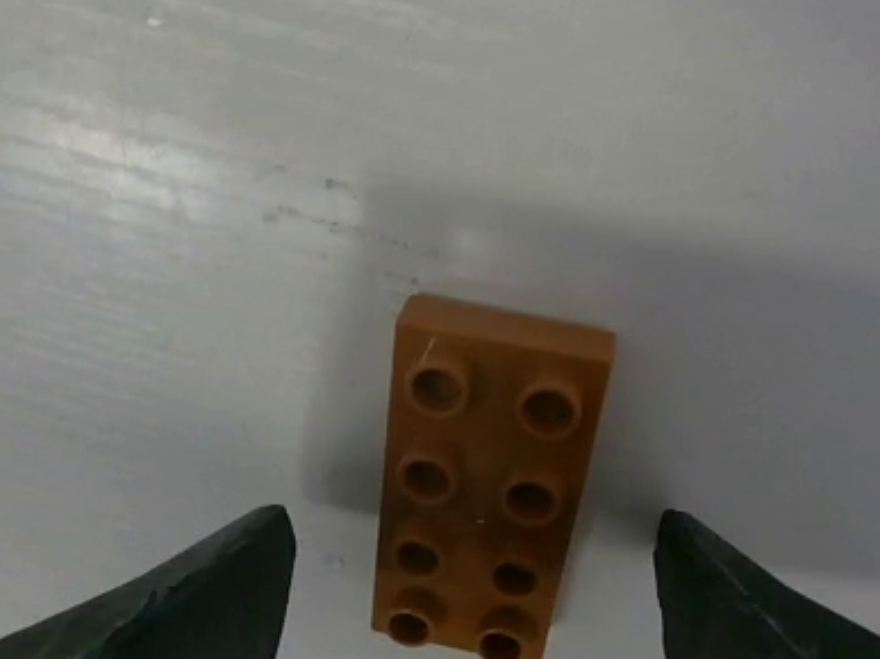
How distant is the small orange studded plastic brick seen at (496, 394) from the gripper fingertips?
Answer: Around 0.031 meters, I'd say.
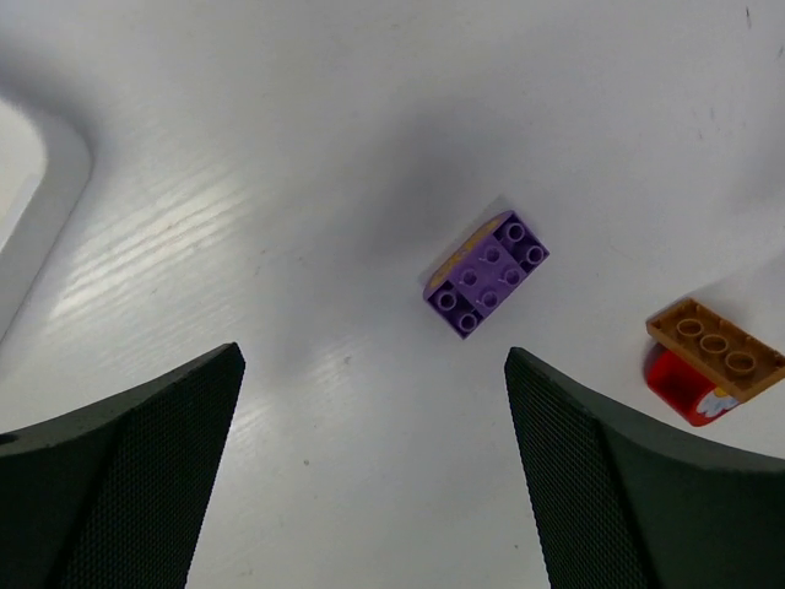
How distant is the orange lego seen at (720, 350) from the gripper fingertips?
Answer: Around 0.208 meters, I'd say.
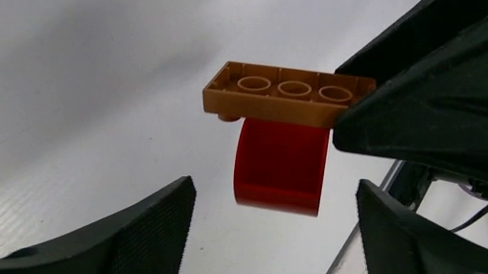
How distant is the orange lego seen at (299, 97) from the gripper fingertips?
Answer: Around 0.039 meters, I'd say.
